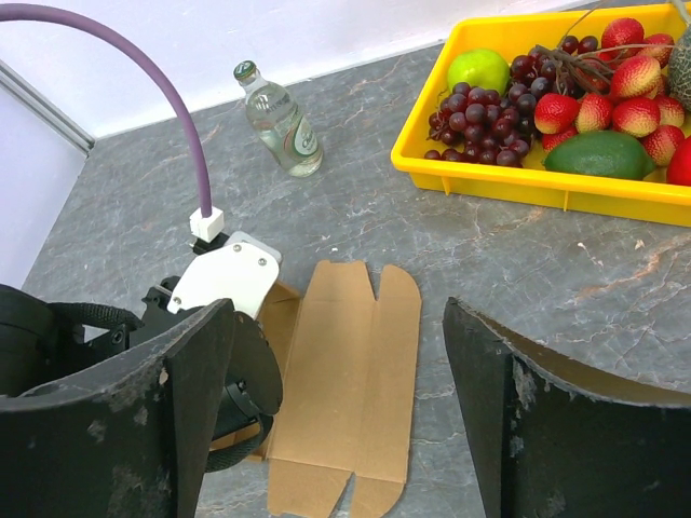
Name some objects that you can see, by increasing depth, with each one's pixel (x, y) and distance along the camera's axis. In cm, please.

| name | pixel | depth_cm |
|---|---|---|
| yellow plastic crate | [651, 199] | 35.3 |
| red strawberry | [636, 77] | 37.4 |
| red strawberry | [638, 117] | 38.1 |
| green avocado | [605, 153] | 38.1 |
| red strawberry | [661, 146] | 39.2 |
| red strawberry | [672, 110] | 40.4 |
| red strawberry | [595, 113] | 40.8 |
| red strawberry | [659, 89] | 41.1 |
| red strawberry | [624, 31] | 41.4 |
| red strawberry | [662, 53] | 41.4 |
| red strawberry | [554, 113] | 41.5 |
| red strawberry | [600, 85] | 43.3 |
| red strawberry | [550, 141] | 44.3 |
| brown cardboard box | [347, 356] | 44.5 |
| red grape bunch | [475, 124] | 45.8 |
| red grape bunch | [536, 70] | 47.9 |
| green apple | [484, 68] | 49.1 |
| clear glass bottle | [271, 110] | 51.2 |

